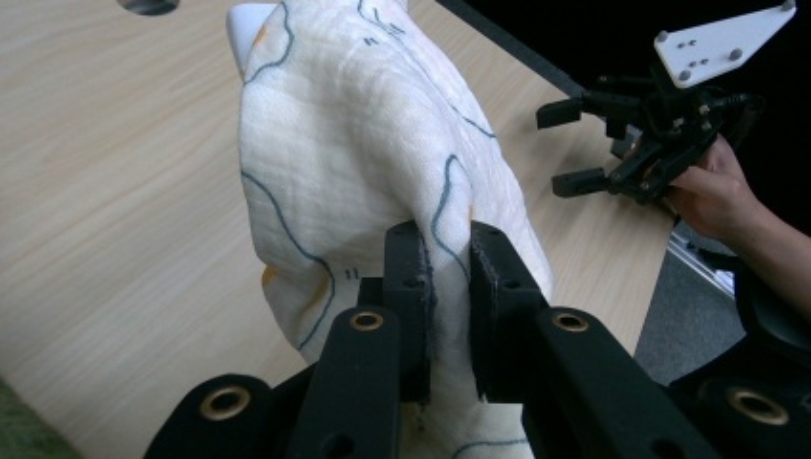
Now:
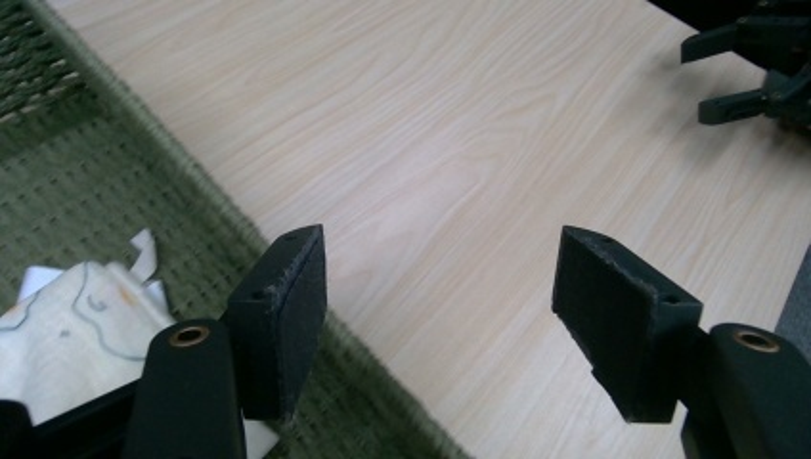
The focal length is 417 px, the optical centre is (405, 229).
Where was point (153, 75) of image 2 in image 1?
out of view
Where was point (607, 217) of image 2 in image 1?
hidden
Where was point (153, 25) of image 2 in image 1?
out of view
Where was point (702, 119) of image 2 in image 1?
[556, 192]
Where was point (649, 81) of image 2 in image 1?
[513, 143]
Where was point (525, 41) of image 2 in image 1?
hidden
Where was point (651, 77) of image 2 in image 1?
[513, 140]
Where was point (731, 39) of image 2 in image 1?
[579, 110]
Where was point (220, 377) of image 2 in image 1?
on the gripper
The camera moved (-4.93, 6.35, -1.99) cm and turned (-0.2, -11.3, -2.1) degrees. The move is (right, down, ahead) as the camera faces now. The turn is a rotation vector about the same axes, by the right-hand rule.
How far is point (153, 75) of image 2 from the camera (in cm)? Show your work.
Same point in image 1: out of view, so can't triangulate
Estimated depth ≈ 32.4 cm
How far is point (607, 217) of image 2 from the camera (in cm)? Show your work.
Same point in image 1: hidden, so can't triangulate
Estimated depth ≈ 32.1 cm
